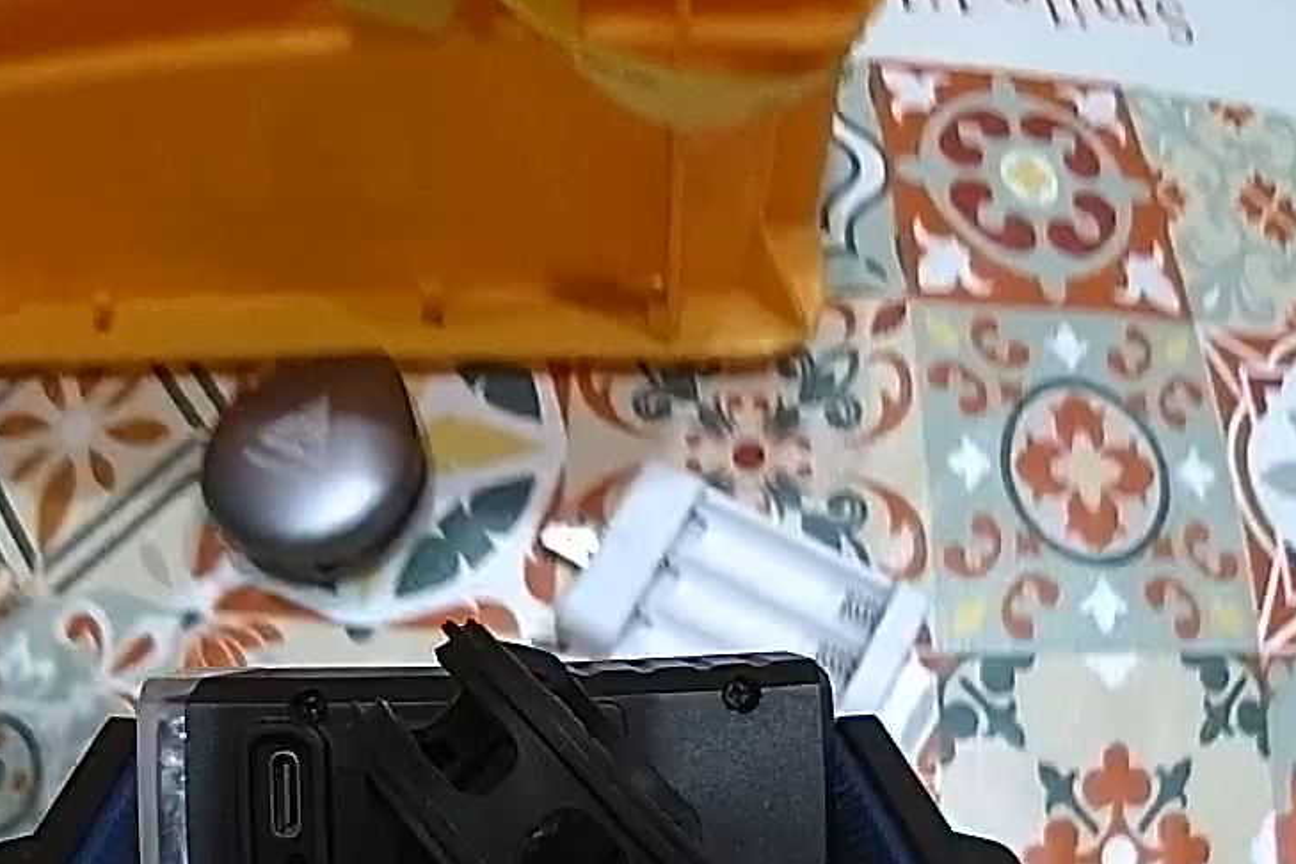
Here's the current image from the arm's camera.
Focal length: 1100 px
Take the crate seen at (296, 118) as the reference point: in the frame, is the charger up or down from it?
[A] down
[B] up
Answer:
A
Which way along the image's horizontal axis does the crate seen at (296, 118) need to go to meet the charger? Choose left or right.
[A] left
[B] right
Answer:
B
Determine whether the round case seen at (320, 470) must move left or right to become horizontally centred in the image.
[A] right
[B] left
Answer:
A
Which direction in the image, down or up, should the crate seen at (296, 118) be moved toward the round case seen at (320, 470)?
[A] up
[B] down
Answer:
B
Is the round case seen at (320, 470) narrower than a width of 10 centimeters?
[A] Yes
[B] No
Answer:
A
